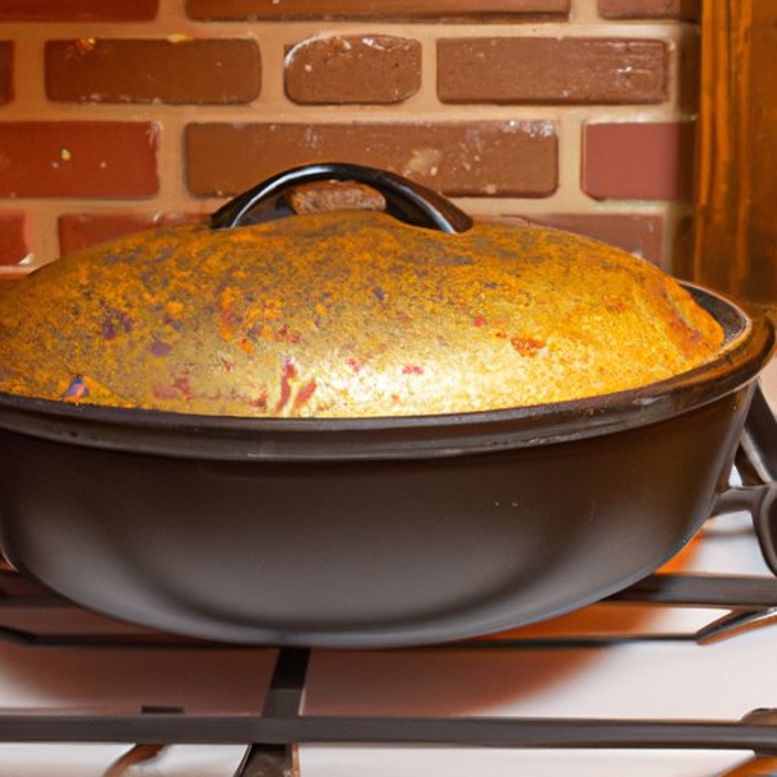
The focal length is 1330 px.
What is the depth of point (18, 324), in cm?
47.7
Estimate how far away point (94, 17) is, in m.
0.798
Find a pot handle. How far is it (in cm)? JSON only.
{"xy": [381, 181], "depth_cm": 49.6}
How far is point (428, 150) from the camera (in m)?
0.817
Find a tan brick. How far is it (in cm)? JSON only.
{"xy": [383, 149], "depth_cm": 81.9}
